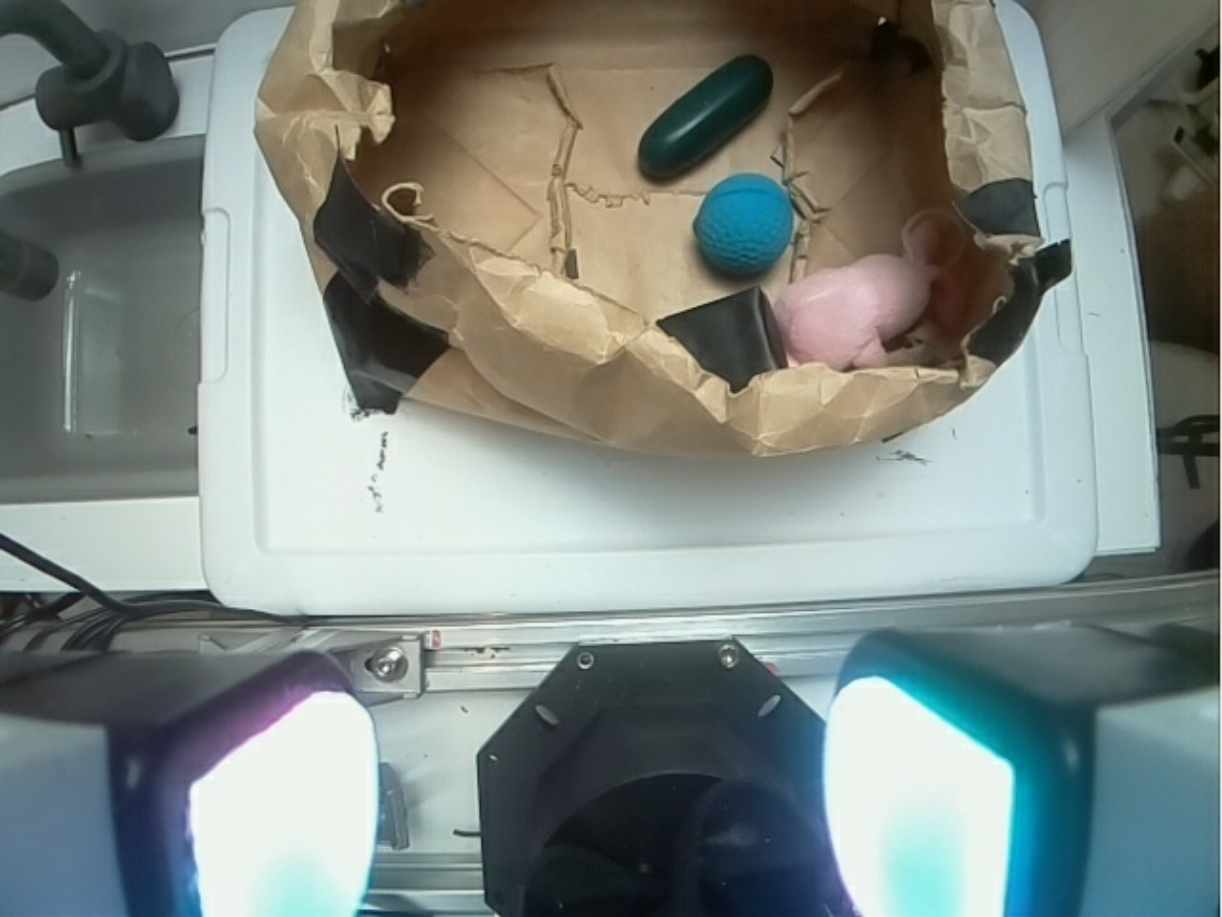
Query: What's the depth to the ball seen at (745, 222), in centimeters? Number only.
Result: 25.5
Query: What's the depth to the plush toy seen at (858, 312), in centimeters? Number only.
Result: 25.0
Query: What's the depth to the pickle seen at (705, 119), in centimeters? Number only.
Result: 27.0
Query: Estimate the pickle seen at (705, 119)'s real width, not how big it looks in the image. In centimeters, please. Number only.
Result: 2.7
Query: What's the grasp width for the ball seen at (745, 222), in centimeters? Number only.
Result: 4.1
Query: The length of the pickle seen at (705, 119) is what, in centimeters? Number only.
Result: 7.4
